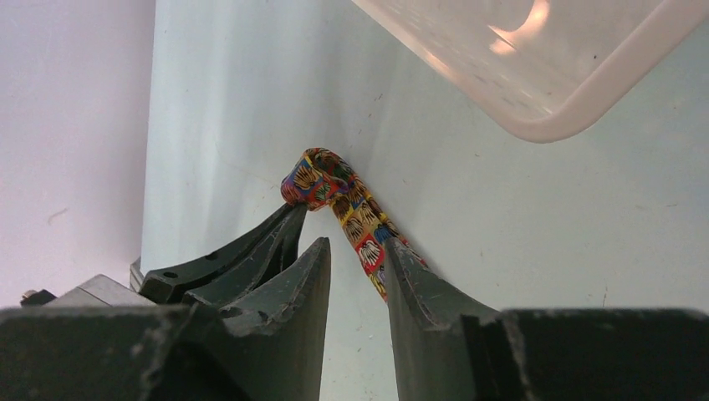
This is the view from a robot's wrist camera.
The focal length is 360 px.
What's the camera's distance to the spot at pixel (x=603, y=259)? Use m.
~0.18m

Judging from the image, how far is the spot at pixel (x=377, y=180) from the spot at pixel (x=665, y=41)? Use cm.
~19cm

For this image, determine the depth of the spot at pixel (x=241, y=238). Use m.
~0.24m

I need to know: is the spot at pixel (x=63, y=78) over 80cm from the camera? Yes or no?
No

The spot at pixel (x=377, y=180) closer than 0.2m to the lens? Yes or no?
No

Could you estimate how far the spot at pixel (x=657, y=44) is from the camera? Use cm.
~10cm

